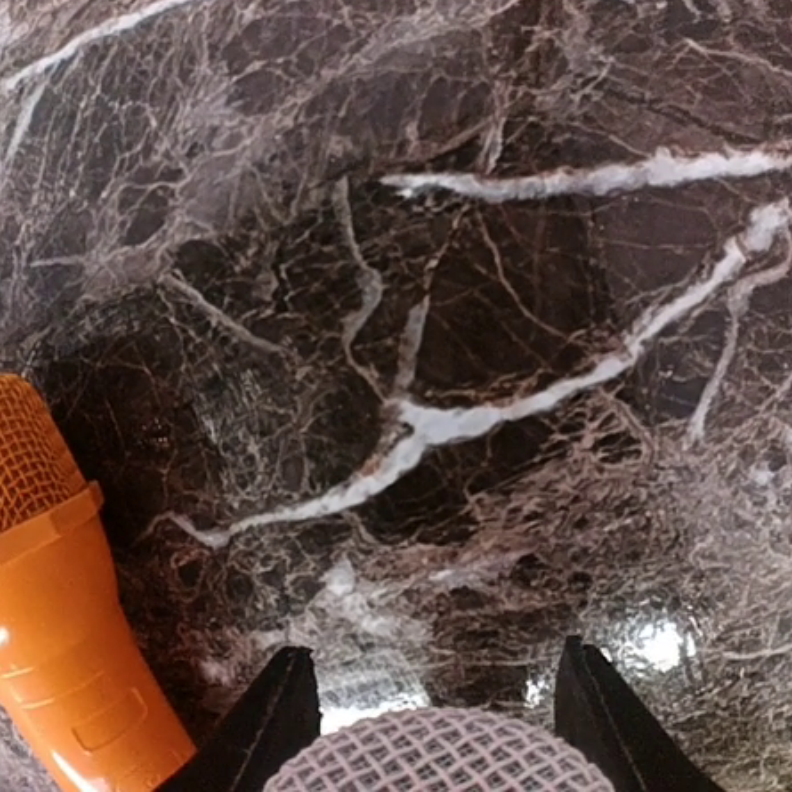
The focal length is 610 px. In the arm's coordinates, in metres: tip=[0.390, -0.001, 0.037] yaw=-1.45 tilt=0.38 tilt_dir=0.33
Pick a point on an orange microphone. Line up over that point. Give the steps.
Orange microphone: at (16, 561)
Where the gripper would land: (437, 675)
Offset right in the picture: about -0.073 m
Offset up in the picture: about 0.019 m
Picture right, in the arm's axes = (cos(yaw), sin(yaw)) = (cos(-1.45), sin(-1.45)) = (0.121, -0.993)
Picture up, in the arm's axes = (-sin(yaw), cos(yaw)) = (0.993, 0.121)
Move = offset right * picture right + offset up * picture up = -0.073 * (0.121, -0.993) + 0.019 * (0.993, 0.121) = (0.010, 0.075) m
Goal = tip + move = (0.390, -0.001) + (0.010, 0.075) = (0.400, 0.074) m
Length of the move = sqrt(0.010^2 + 0.075^2) = 0.076 m
Lined up already (within 0.02 m)? 0.076 >= 0.02, so no
